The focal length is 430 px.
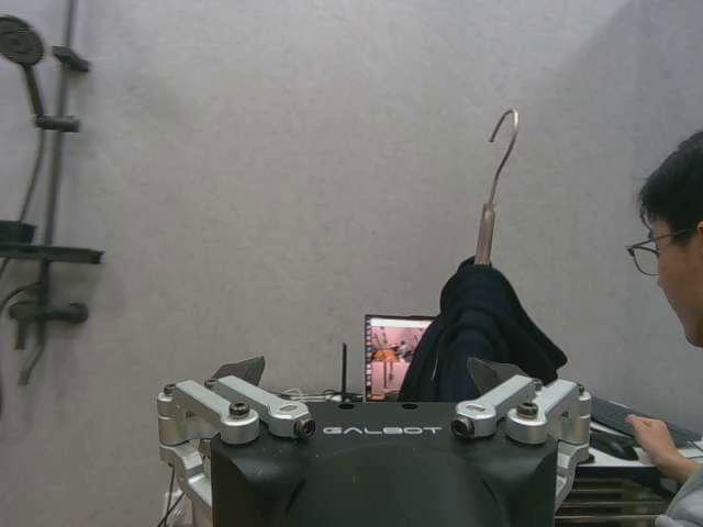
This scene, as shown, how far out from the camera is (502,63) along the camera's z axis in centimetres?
136.6

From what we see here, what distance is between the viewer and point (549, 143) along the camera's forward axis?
4.512ft

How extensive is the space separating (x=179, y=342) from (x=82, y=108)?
2.364 feet

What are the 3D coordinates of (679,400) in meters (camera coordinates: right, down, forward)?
(0.941, 0.381, 1.212)

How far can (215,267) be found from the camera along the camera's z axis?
1239mm

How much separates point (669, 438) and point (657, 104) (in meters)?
1.03

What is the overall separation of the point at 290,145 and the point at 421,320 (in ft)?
2.09

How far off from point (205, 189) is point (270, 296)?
1.196 ft

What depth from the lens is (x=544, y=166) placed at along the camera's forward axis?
1.37 metres

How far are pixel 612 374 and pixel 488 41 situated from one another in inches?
45.06

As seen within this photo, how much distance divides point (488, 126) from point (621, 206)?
1.705ft

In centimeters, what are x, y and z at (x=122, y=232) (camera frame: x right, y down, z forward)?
(-63.9, -9.7, 121.1)

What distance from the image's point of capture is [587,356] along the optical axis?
53.80 inches

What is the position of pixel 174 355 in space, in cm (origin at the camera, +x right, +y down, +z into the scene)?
(-49.3, 25.2, 121.5)

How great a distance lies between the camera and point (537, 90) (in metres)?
1.38

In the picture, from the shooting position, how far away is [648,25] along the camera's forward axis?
1.40m

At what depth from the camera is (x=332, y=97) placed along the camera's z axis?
1297mm

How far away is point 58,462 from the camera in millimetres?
1165
